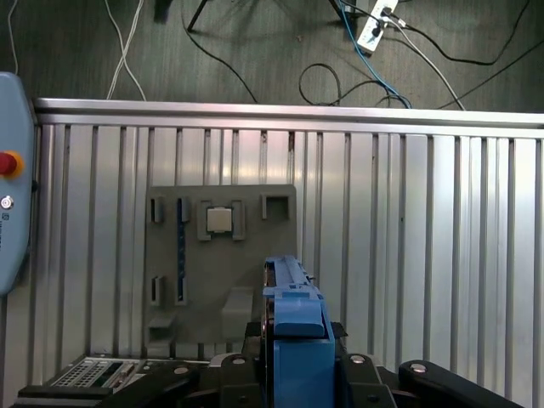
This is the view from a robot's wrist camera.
measured depth of the surface at (506, 254): 48.3 centimetres.
which farther the surface at (217, 336) or the surface at (32, 72): The surface at (32, 72).
further back: the surface at (188, 229) or the surface at (541, 85): The surface at (541, 85).
less depth (the surface at (473, 32) vs the surface at (430, 129)): The surface at (430, 129).
direct distance the surface at (32, 72)–the surface at (473, 32): 178.5 centimetres.
Euclidean distance the surface at (430, 129) to the surface at (541, 85): 130.4 centimetres.
